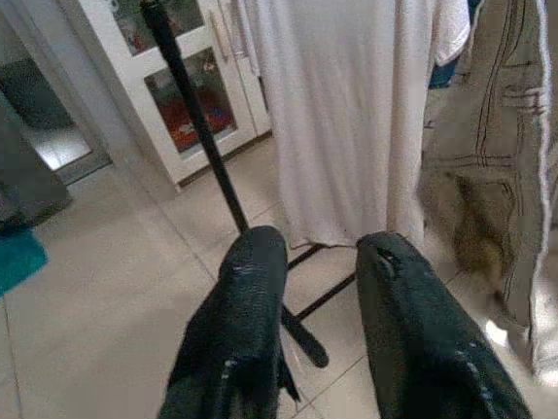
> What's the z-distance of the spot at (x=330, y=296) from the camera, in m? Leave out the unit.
0.99
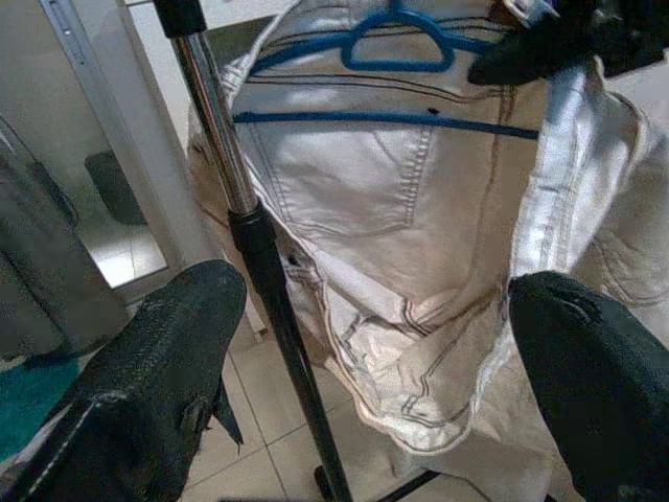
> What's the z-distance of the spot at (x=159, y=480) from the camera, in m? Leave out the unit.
0.07
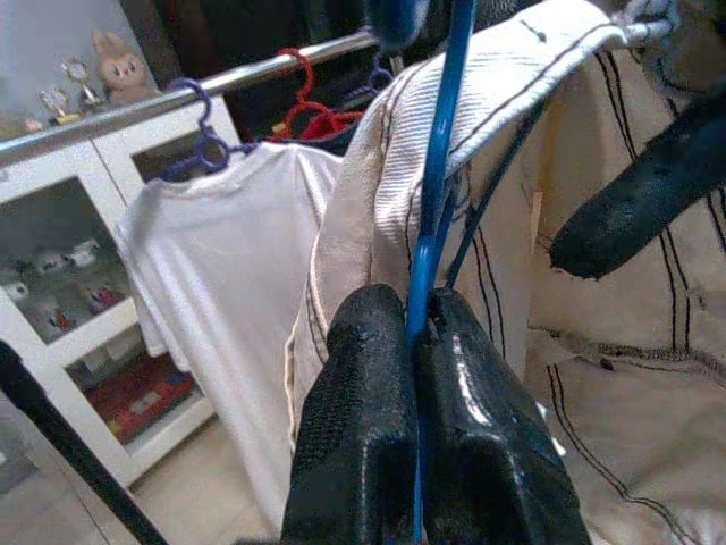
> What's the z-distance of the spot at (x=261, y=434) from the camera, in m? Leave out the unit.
0.76
